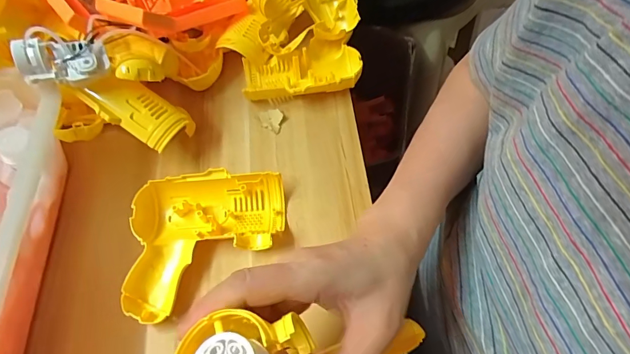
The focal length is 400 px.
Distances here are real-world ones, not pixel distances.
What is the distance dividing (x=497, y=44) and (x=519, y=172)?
127 mm

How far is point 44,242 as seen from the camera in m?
0.34

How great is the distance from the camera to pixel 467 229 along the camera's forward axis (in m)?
0.33

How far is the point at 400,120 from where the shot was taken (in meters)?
1.00

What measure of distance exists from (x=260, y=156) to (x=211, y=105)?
96mm

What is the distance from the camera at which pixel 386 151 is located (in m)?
0.98

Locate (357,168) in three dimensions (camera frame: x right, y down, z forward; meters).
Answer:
(0.041, -0.008, 0.395)

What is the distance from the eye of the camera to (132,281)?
32.4cm

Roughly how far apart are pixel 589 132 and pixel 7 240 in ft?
1.25

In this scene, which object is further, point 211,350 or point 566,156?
point 566,156

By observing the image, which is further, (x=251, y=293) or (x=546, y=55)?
(x=546, y=55)

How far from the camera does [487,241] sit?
0.868 feet

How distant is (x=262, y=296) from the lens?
0.703 feet

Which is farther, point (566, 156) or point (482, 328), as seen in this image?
point (482, 328)

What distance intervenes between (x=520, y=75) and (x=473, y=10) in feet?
2.65

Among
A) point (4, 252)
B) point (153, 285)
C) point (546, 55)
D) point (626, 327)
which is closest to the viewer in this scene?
point (626, 327)

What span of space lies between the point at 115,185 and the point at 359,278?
0.32 meters

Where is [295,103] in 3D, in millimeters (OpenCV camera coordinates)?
(-22, -81, 440)

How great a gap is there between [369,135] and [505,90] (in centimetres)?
66.4

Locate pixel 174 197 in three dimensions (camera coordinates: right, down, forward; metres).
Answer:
(-0.131, 0.019, 0.371)

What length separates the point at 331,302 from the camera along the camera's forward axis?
0.748 feet

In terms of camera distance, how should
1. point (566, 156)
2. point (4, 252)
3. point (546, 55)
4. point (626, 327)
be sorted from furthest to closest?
point (4, 252), point (546, 55), point (566, 156), point (626, 327)

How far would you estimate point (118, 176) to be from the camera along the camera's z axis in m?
0.43
